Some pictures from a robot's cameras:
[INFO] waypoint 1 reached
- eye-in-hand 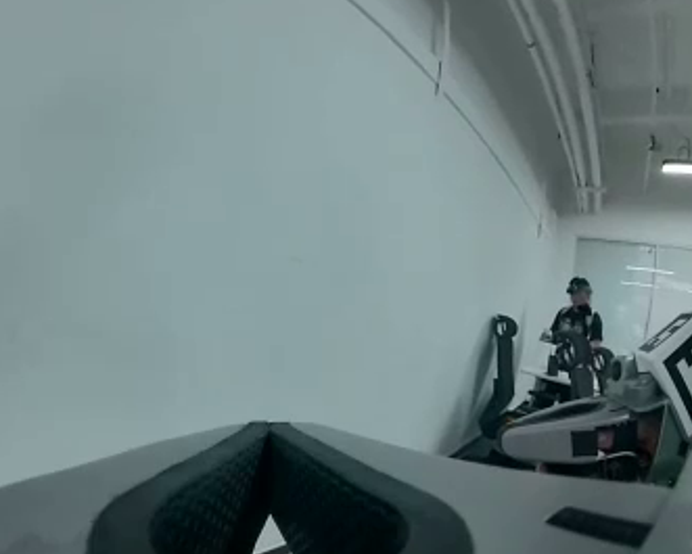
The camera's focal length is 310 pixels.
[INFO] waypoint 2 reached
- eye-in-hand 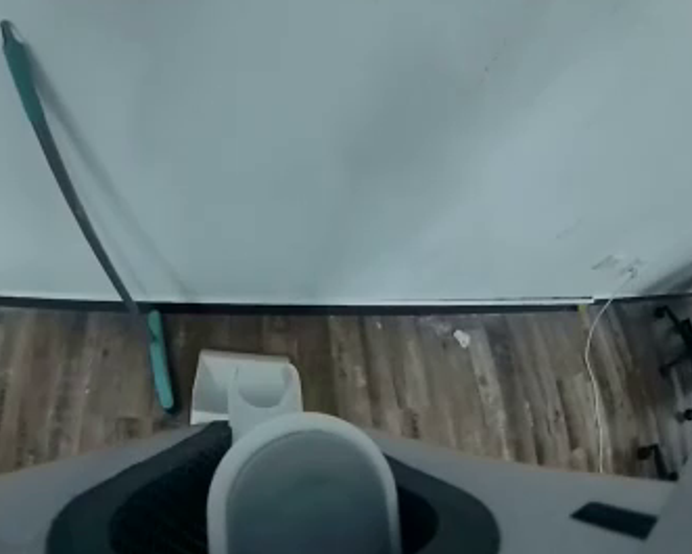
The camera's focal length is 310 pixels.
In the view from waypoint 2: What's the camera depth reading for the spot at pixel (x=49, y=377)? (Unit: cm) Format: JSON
{"value_cm": 58.5}
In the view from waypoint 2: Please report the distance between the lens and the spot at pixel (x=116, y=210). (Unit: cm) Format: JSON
{"value_cm": 42.2}
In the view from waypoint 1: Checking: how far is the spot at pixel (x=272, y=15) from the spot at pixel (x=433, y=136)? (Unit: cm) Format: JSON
{"value_cm": 84.0}
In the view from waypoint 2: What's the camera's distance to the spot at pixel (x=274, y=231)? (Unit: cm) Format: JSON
{"value_cm": 55.7}
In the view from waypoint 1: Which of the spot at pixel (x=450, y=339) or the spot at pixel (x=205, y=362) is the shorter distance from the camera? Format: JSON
{"value": "spot at pixel (x=205, y=362)"}
